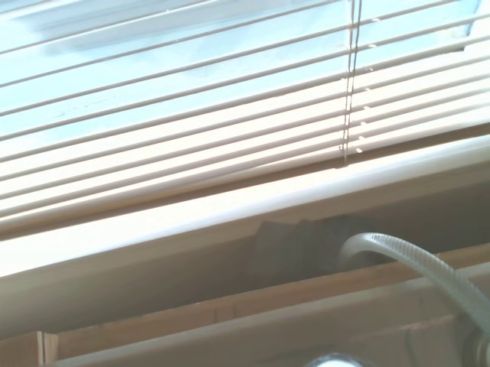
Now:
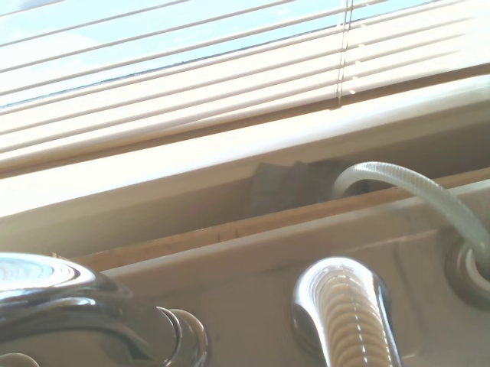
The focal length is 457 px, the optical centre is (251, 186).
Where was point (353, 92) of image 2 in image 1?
[359, 150]
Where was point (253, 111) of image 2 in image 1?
[255, 171]
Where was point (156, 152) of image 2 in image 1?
[154, 213]
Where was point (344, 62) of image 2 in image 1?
[348, 122]
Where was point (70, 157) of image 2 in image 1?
[63, 221]
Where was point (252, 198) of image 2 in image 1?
[256, 255]
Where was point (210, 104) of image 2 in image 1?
[210, 166]
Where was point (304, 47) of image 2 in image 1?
[306, 109]
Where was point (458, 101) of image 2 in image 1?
[473, 157]
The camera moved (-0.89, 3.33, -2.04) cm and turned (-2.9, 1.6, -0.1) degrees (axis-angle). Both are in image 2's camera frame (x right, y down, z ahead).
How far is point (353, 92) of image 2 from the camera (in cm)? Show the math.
Same point in image 1: (359, 150)
Lens distortion: small
Without the rotation = (359, 150) rotated by (2.9, -1.6, 0.1) degrees = (346, 127)
Shift in y = 127 - 92 = 35 px
Pixels from centre = 127 - 186 = -59 px
Depth = (focal length * move down - pixels from centre * move ahead) / shift = (457 * 3.33 - (-59) * (-2.04)) / 35 = (1521.81 - 120.36) / 35 = 1401.45 / 35 = 40.0 cm
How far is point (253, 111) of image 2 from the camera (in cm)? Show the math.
Same point in image 1: (255, 171)
Lens distortion: small
Without the rotation = (255, 171) rotated by (2.9, -1.6, 0.1) degrees = (242, 148)
Shift in y = 148 - 111 = 37 px
Pixels from centre = 148 - 186 = -38 px
Depth = (focal length * move down - pixels from centre * move ahead) / shift = (457 * 3.33 - (-38) * (-2.04)) / 37 = (1521.81 - 77.52) / 37 = 1444.29 / 37 = 39.0 cm
